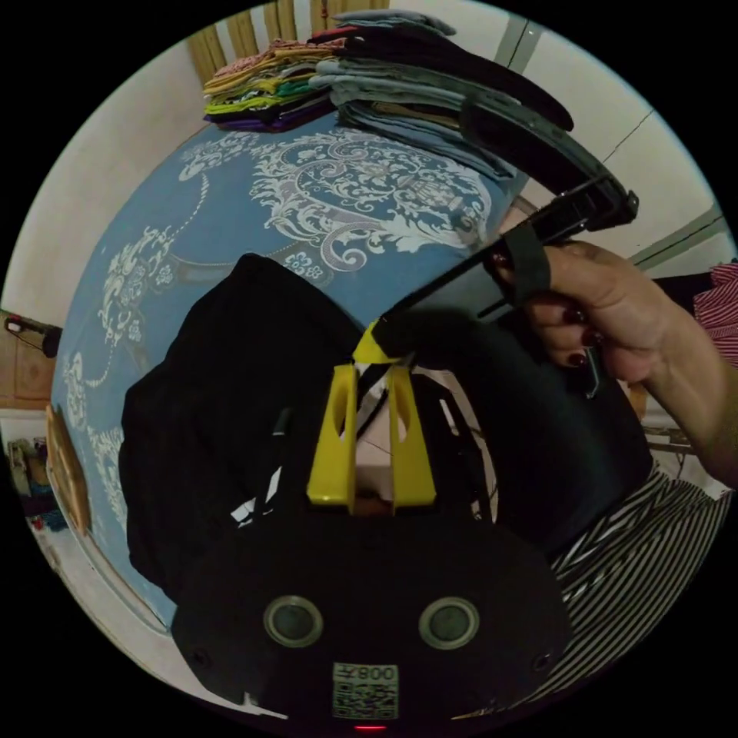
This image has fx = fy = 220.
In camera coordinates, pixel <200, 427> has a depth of 266 mm.
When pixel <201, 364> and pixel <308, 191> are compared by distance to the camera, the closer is pixel <201, 364>.
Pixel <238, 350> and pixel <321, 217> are 264 mm apart.
